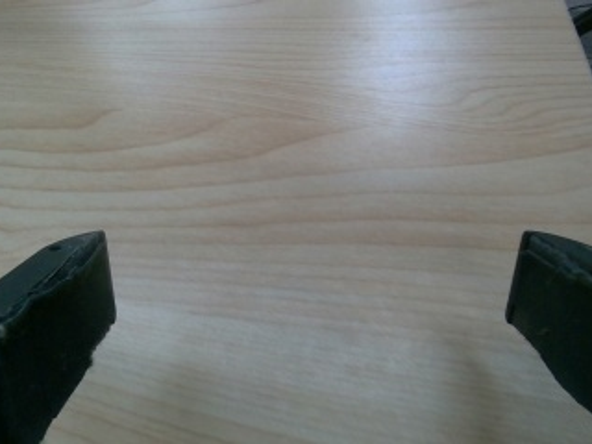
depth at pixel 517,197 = 5.4 in
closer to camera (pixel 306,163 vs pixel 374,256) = pixel 374,256
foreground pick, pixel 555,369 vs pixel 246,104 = pixel 555,369
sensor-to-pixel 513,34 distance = 7.5 in
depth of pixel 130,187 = 5.8 in
